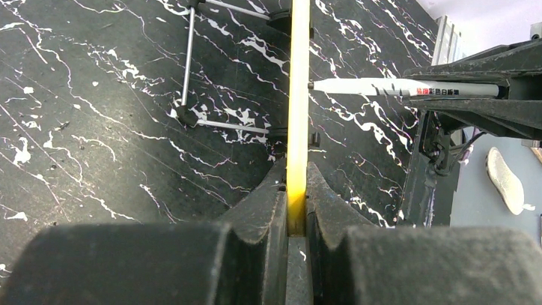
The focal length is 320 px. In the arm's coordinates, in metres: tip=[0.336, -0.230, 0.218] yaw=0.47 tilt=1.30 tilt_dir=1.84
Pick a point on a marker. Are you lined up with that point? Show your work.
Marker: at (369, 87)
Spot straight below the gripper: (173, 208)
Offset right in the image: about 0.043 m
Offset up in the image: about 0.050 m
Image right, in the arm's axes = (cos(yaw), sin(yaw)) = (cos(0.47), sin(0.47)) = (0.892, 0.453)
Image up, in the arm's axes = (-sin(yaw), cos(yaw)) = (-0.453, 0.892)
Move = offset right * image right + offset up * image up = 0.043 * (0.892, 0.453) + 0.050 * (-0.453, 0.892) = (0.016, 0.064) m
New position = tip + move = (0.336, -0.230) + (0.016, 0.064) = (0.352, -0.166) m
Length of the move = sqrt(0.016^2 + 0.064^2) = 0.066 m
Lined up (within 0.02 m)? 0.066 >= 0.02, so no
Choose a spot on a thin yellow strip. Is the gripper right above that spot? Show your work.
Thin yellow strip: at (301, 1)
Spot straight below the gripper: (173, 208)
Offset right in the image: about -0.024 m (measured parallel to the ground, though from here the point appears right of the landing spot)
Offset up in the image: about 0.055 m
Image right, in the arm's axes = (cos(yaw), sin(yaw)) = (cos(0.47), sin(0.47)) = (0.892, 0.453)
Image up, in the arm's axes = (-sin(yaw), cos(yaw)) = (-0.453, 0.892)
Move = offset right * image right + offset up * image up = -0.024 * (0.892, 0.453) + 0.055 * (-0.453, 0.892) = (-0.046, 0.038) m
New position = tip + move = (0.336, -0.230) + (-0.046, 0.038) = (0.290, -0.192) m
Length of the move = sqrt((-0.046)^2 + 0.038^2) = 0.060 m
Lined up (within 0.02 m)? 0.060 >= 0.02, so no
